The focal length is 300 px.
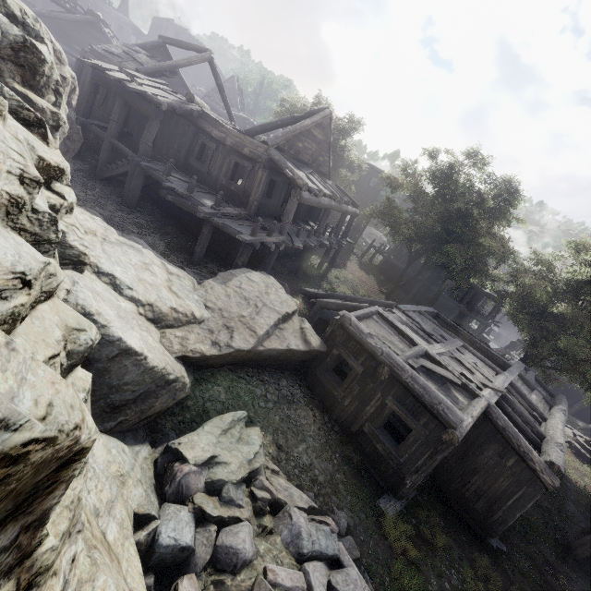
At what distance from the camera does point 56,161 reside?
185 inches

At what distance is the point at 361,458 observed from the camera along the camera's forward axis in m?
8.85

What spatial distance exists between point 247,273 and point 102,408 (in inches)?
265

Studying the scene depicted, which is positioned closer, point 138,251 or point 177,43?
point 138,251

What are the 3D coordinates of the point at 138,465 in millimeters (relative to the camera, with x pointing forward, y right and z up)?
(4941, -2617, -2849)

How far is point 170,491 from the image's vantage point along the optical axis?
4859 millimetres

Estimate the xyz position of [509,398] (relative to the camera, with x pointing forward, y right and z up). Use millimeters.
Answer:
(10422, 7540, -3631)

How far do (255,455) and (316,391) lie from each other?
13.6 feet

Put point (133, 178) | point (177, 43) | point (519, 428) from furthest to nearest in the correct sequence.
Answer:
1. point (177, 43)
2. point (133, 178)
3. point (519, 428)

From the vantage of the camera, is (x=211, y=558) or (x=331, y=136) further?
(x=331, y=136)

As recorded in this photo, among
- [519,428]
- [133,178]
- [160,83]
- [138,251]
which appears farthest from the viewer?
[160,83]

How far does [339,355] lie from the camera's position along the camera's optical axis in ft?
32.6

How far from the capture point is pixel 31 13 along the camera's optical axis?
8.55m

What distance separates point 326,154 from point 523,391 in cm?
1596

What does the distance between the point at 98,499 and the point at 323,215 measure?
16079 millimetres

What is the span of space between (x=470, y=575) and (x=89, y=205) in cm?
1783

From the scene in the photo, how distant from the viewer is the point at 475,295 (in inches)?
1161

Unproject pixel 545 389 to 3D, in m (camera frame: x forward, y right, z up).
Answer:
(14.78, 12.49, -4.69)

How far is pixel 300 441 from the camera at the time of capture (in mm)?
8297

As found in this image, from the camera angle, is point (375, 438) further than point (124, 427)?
Yes

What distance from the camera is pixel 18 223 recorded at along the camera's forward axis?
316 centimetres

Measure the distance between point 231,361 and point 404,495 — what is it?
20.0ft

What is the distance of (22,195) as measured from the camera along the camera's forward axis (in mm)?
3102
